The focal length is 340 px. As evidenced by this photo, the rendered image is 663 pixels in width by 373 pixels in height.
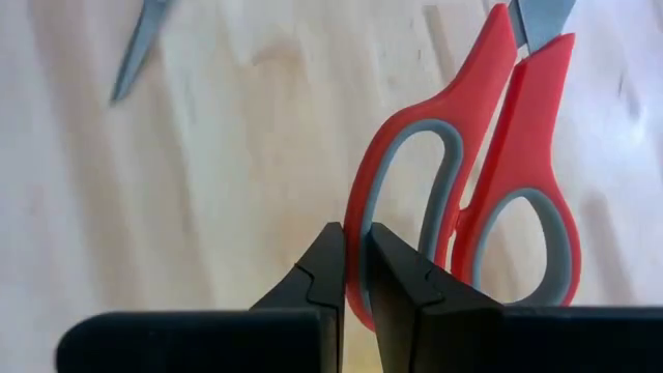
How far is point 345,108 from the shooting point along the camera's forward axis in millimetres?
219

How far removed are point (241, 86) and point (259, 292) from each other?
131 millimetres

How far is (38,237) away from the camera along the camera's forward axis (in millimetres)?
204

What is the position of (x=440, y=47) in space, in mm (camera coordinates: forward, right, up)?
(225, 75, 92)

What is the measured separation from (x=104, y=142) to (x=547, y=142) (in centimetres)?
23.4

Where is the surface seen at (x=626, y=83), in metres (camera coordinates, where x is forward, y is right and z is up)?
(0.230, 0.205, 0.069)

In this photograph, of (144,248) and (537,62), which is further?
(144,248)

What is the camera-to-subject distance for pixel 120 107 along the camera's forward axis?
21.1 centimetres

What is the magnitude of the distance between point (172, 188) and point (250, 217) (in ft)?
0.170

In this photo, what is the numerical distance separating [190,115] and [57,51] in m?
0.093

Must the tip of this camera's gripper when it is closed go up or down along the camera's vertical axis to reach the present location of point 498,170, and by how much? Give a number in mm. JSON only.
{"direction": "up", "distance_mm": 23}

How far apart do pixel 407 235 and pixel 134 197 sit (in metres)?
0.173

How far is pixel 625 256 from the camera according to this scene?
22.3cm

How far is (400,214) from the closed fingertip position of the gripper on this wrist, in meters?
0.113

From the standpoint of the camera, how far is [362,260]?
0.316 feet

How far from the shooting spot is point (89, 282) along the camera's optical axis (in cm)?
20.4

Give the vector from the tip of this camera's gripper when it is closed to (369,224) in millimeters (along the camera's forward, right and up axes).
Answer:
(-12, 1, 7)

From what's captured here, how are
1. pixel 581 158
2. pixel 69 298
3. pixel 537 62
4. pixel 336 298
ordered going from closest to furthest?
1. pixel 336 298
2. pixel 537 62
3. pixel 69 298
4. pixel 581 158

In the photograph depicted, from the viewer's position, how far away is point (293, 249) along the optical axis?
0.695ft

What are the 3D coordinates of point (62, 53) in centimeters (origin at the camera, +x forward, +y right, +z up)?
(21.1, -16.9, 8.2)

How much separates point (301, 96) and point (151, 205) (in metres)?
0.116

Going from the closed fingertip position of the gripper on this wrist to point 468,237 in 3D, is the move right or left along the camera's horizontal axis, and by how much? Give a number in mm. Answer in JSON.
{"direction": "right", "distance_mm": 34}

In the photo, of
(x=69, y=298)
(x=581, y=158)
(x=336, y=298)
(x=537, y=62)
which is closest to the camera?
(x=336, y=298)

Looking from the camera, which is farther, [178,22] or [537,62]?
[178,22]

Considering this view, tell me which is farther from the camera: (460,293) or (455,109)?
(455,109)

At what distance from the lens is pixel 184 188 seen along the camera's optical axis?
0.210 meters

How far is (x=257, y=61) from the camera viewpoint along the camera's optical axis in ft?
0.714
